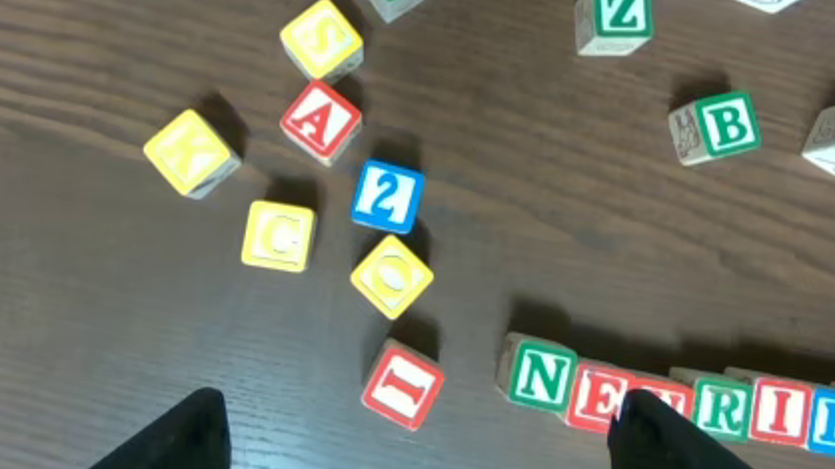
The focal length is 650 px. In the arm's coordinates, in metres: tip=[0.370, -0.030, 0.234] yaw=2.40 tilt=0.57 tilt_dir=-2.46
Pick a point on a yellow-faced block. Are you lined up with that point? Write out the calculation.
Yellow-faced block: at (392, 278)
Spot straight below the gripper: (367, 314)
Offset right in the image: about 0.011 m
Offset up in the image: about 0.019 m
Image right, in the arm's axes = (cos(yaw), sin(yaw)) = (cos(2.40), sin(2.40)) = (-0.737, 0.675)
Image up, in the arm's axes = (-sin(yaw), cos(yaw)) = (-0.675, -0.737)
Move = offset right * image right + offset up * image up = 0.011 * (-0.737, 0.675) + 0.019 * (-0.675, -0.737) = (-0.021, -0.007) m
New position = tip + move = (0.370, -0.030) + (-0.021, -0.007) = (0.349, -0.037) m
Length of the move = sqrt((-0.021)^2 + (-0.007)^2) = 0.022 m
Lined up (within 0.02 m)? 0.022 >= 0.02, so no
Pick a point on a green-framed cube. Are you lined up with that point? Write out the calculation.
Green-framed cube: at (614, 4)
Spot straight below the gripper: (367, 314)
Offset right in the image: about 0.120 m
Offset up in the image: about 0.158 m
Image right, in the arm's axes = (cos(yaw), sin(yaw)) = (cos(2.40), sin(2.40)) = (-0.737, 0.675)
Image up, in the arm's axes = (-sin(yaw), cos(yaw)) = (-0.675, -0.737)
Move = offset right * image right + offset up * image up = 0.120 * (-0.737, 0.675) + 0.158 * (-0.675, -0.737) = (-0.195, -0.035) m
New position = tip + move = (0.370, -0.030) + (-0.195, -0.035) = (0.175, -0.065) m
Length of the move = sqrt((-0.195)^2 + (-0.035)^2) = 0.198 m
Lined up (within 0.02 m)? 0.198 >= 0.02, so no
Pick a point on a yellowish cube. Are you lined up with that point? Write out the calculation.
Yellowish cube: at (320, 36)
Spot straight below the gripper: (367, 314)
Offset right in the image: about -0.027 m
Offset up in the image: about 0.134 m
Image right, in the arm's axes = (cos(yaw), sin(yaw)) = (cos(2.40), sin(2.40)) = (-0.737, 0.675)
Image up, in the arm's axes = (-sin(yaw), cos(yaw)) = (-0.675, -0.737)
Move = offset right * image right + offset up * image up = -0.027 * (-0.737, 0.675) + 0.134 * (-0.675, -0.737) = (-0.071, -0.117) m
New position = tip + move = (0.370, -0.030) + (-0.071, -0.117) = (0.299, -0.147) m
Length of the move = sqrt((-0.071)^2 + (-0.117)^2) = 0.137 m
Lined up (within 0.02 m)? 0.137 >= 0.02, so no
